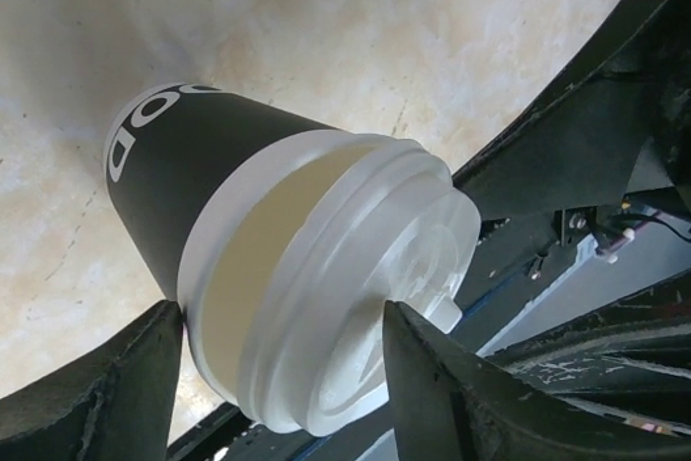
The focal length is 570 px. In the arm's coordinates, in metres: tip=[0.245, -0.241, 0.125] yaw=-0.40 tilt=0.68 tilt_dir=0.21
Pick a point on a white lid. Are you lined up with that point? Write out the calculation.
White lid: pixel (381, 246)
Going straight down, the gripper lands at: (281, 317)
Error right in the image ≈ 0.016 m
Error up in the image ≈ 0.023 m
Image right, in the arm's axes = (cos(yaw), sin(yaw)) = (cos(-0.40), sin(-0.40)) = (0.921, -0.389)
Image up, in the arm's axes = (-sin(yaw), cos(yaw)) = (0.389, 0.921)
Move = error right × image right + error up × image up = 0.016 × (0.921, -0.389) + 0.023 × (0.389, 0.921) = (0.024, 0.015) m
Target = tip + move = (0.245, -0.241) + (0.024, 0.015) = (0.269, -0.226) m
Distance to move = √(0.024² + 0.015²) = 0.028 m
Lined up (within 0.02 m)? 0.028 ≥ 0.02, so no
